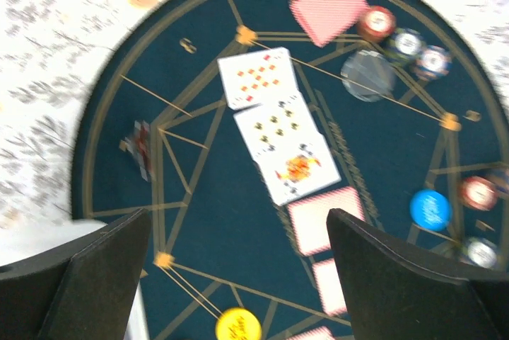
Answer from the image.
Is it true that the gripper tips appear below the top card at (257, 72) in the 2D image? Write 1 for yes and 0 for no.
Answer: 1.
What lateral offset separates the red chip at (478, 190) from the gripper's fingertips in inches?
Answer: Something like 12.1 inches to the right.
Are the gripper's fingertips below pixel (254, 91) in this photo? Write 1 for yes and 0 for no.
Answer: 1.
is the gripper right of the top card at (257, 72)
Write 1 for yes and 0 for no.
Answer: 0
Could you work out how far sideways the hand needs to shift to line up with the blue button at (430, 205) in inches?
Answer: About 9.5 inches to the right.
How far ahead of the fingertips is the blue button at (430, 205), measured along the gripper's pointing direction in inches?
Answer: The blue button at (430, 205) is 5.5 inches ahead.
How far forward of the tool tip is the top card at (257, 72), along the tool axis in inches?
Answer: 10.2 inches more.
